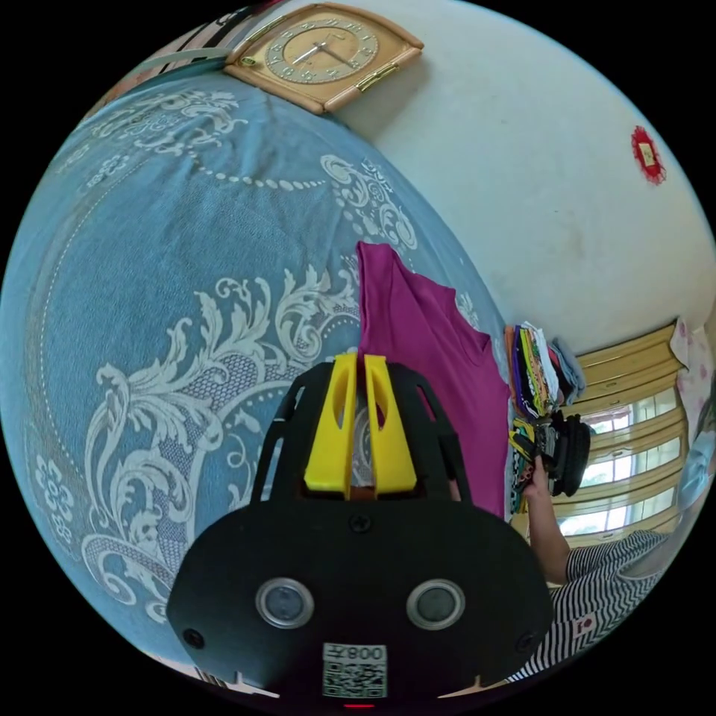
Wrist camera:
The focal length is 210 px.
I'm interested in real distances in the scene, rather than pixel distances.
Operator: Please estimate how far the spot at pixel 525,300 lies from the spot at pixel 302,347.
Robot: Close to 198.8cm.
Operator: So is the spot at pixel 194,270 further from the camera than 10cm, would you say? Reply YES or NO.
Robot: YES
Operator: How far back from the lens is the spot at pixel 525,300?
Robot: Somewhere near 145.2cm.
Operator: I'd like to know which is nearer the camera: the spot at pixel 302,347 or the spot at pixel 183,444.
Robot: That's the spot at pixel 183,444.
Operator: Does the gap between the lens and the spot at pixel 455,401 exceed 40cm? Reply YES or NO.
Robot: YES
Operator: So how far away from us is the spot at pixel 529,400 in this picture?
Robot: The spot at pixel 529,400 sits about 121.9cm away.
